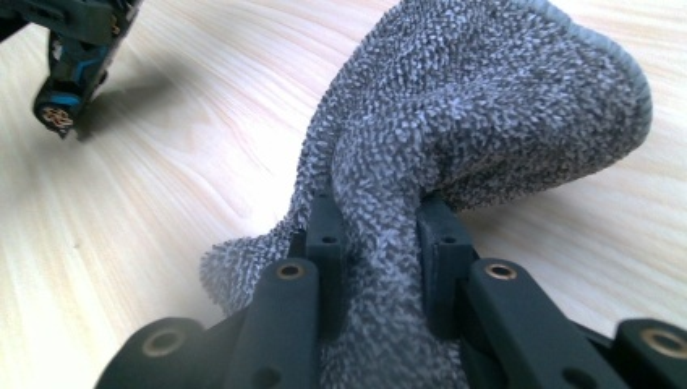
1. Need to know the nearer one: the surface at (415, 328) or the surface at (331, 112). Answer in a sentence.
Of the surface at (331, 112) and the surface at (415, 328), the one nearer the lens is the surface at (415, 328).
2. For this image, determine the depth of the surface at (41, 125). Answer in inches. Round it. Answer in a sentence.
The picture puts the surface at (41, 125) at a depth of 12 inches.
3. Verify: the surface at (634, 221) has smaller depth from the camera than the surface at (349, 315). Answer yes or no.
No.
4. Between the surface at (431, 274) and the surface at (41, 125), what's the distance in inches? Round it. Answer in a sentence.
The surface at (41, 125) lies at a distance from the surface at (431, 274) of about 14 inches.
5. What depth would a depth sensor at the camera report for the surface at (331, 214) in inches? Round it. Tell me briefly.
The surface at (331, 214) sits 3 inches from the camera.
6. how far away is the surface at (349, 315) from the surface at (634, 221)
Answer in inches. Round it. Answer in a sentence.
In the real scene, the surface at (634, 221) and the surface at (349, 315) are separated by 5 inches, point to point.
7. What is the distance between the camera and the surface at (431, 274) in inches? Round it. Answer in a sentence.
From the look of it, the surface at (431, 274) is 3 inches from the camera.
